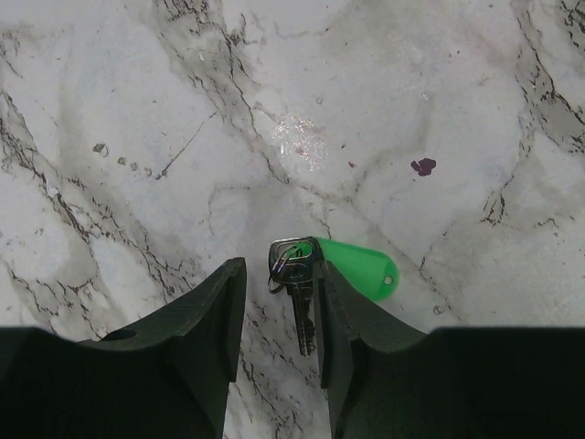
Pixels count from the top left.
Which is closer: the surface at 102,150, the surface at 496,123?
1) the surface at 102,150
2) the surface at 496,123
2
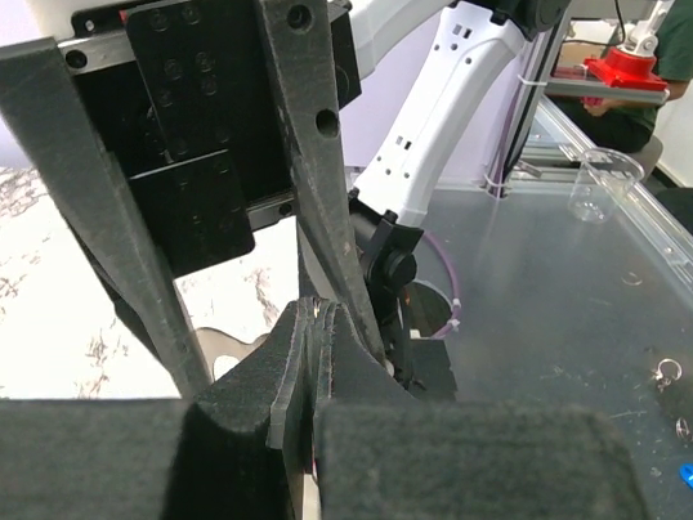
Which is closer: the surface at 160,237, the surface at 80,265?
1) the surface at 160,237
2) the surface at 80,265
1
